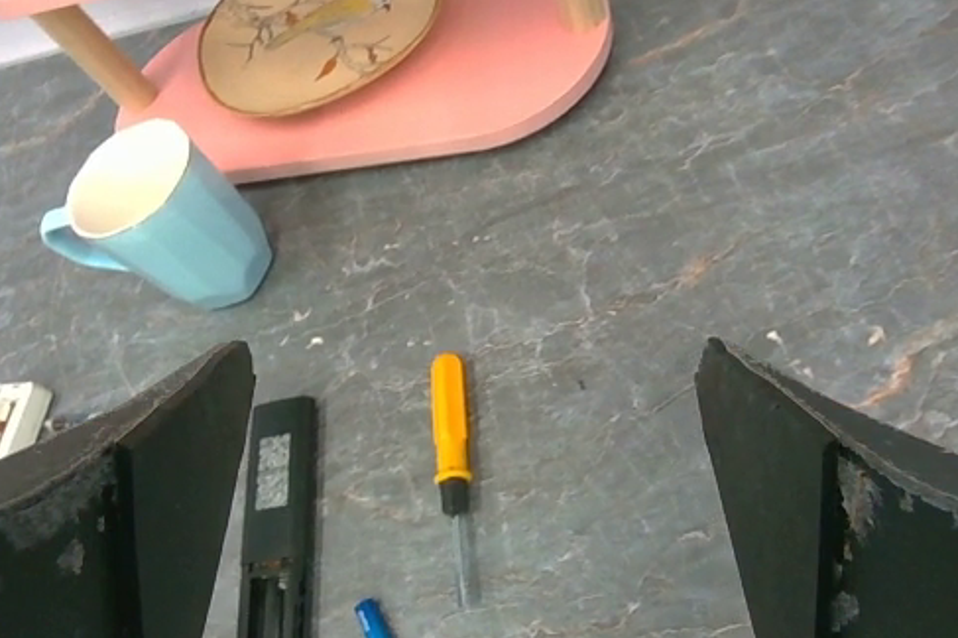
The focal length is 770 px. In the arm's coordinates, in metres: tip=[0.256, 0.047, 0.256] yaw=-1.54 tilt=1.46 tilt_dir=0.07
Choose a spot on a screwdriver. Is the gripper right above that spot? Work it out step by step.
Screwdriver: at (453, 479)
Where the gripper would land: (647, 583)
Offset right in the image ~ -0.089 m
Offset up in the image ~ 0.053 m
Image right, in the arm's axes = (cos(yaw), sin(yaw)) = (cos(-1.54), sin(-1.54)) = (0.031, -1.000)
Image up, in the arm's axes = (-sin(yaw), cos(yaw)) = (1.000, 0.031)
Move = offset right * image right + offset up * image up = -0.089 * (0.031, -1.000) + 0.053 * (1.000, 0.031) = (0.050, 0.091) m
Target = tip + move = (0.256, 0.047) + (0.050, 0.091) = (0.306, 0.138) m
Distance to move = sqrt(0.050**2 + 0.091**2) = 0.104 m
Lined up (within 0.02 m)? 0.104 >= 0.02, so no
